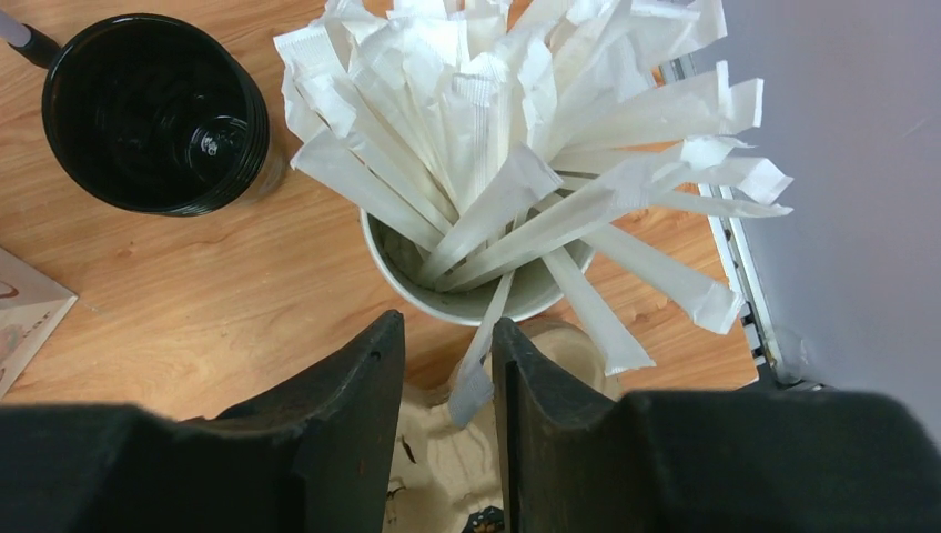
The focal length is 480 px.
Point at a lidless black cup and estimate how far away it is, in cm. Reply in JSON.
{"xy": [154, 111], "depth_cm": 25.9}
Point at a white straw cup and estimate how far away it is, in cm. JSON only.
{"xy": [458, 308], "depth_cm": 21.2}
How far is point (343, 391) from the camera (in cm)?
8.6
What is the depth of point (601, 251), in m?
0.191
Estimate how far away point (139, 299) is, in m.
0.324
